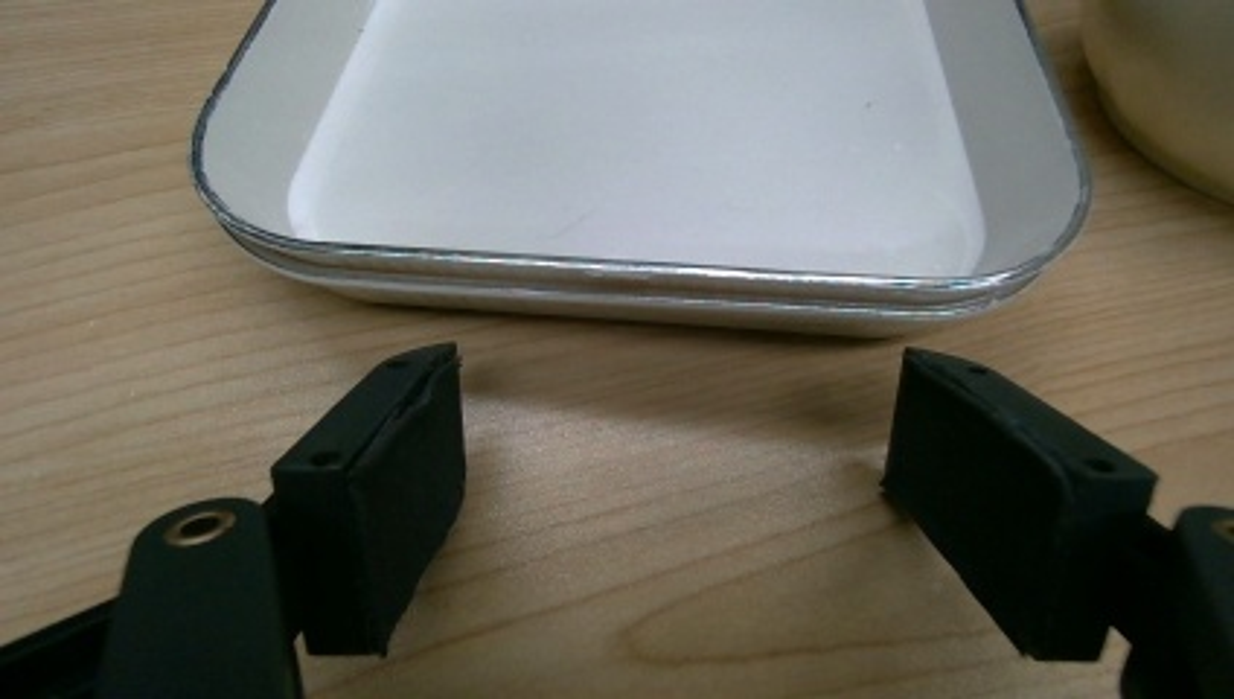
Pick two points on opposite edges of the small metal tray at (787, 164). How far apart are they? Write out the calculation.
True size ≈ 14.7 cm
Edges: (193, 167), (1084, 167)
Apparent size = 1084 - 193 = 891 px
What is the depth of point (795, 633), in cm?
9.3
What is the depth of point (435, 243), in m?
0.12
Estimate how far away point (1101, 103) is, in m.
0.15
